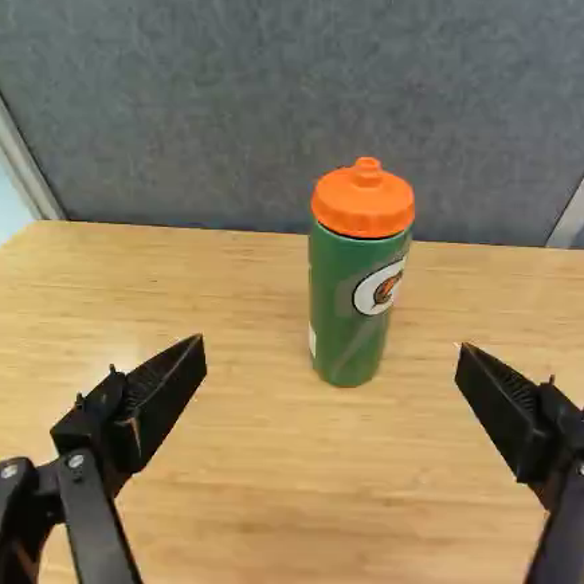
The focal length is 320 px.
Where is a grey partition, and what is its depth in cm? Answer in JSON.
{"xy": [210, 86], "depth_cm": 40.3}
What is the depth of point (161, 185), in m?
0.498
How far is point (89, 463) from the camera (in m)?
0.098
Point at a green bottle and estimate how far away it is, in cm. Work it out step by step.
Location: (349, 302)
Opposite edges: (309, 270), (403, 274)
Apparent size = √((403 − 309)² + (274 − 270)²) = 94 px
Real size ≈ 6.9 cm
Distance from the camera = focal length × real size / apparent size = 320 × 6.9 / 94 = 23.5 cm
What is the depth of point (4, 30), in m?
0.364
